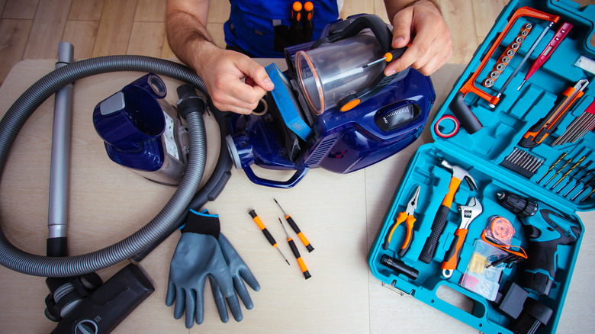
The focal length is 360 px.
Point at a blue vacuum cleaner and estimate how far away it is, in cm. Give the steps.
Pixel: (332, 106)
Opposite edges: (232, 158), (413, 69)
Size in pixels = √((413 − 232)² + (158 − 69)²) = 202 px
True size ≈ 35.8 cm
Depth = focal length × true size / size in pixels = 360 × 35.8 / 202 = 63.8 cm
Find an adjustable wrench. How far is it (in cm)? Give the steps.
Pixel: (461, 236)
Opposite edges: (444, 276), (475, 198)
Size in pixels = √((475 − 444)² + (276 − 198)²) = 84 px
True size ≈ 17.8 cm
Depth = focal length × true size / size in pixels = 360 × 17.8 / 84 = 76.3 cm
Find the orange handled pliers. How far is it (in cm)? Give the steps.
Pixel: (407, 221)
Opposite edges: (398, 255), (418, 185)
Size in pixels = √((418 − 398)² + (255 − 185)²) = 73 px
True size ≈ 15.3 cm
Depth = focal length × true size / size in pixels = 360 × 15.3 / 73 = 75.5 cm
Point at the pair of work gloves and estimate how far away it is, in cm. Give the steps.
Pixel: (207, 263)
Opposite edges: (196, 211), (222, 321)
Size in pixels = √((222 − 196)² + (321 − 211)²) = 113 px
True size ≈ 23.0 cm
Depth = focal length × true size / size in pixels = 360 × 23.0 / 113 = 73.3 cm
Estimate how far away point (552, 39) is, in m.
0.693
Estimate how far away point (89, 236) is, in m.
0.781
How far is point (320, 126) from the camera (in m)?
0.626
